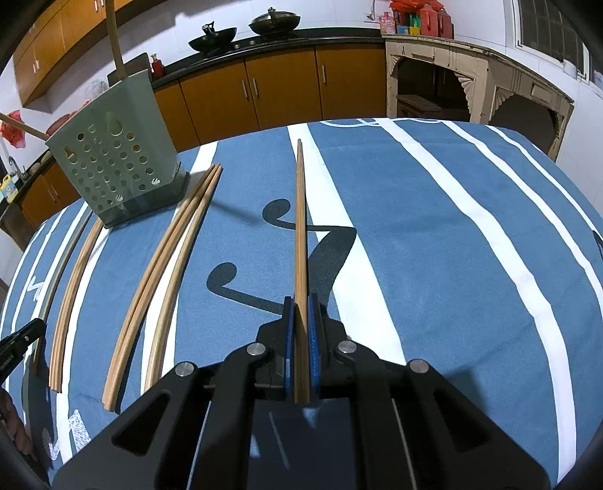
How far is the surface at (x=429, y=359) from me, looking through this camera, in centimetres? 10.0 cm.
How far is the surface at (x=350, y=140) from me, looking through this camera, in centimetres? 26.2 cm.
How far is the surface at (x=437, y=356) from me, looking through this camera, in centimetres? 10.0 cm.
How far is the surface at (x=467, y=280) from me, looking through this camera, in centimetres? 12.5 cm.
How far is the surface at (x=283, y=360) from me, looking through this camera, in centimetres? 6.9 cm.
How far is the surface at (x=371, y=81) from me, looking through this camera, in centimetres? 106.9 cm.
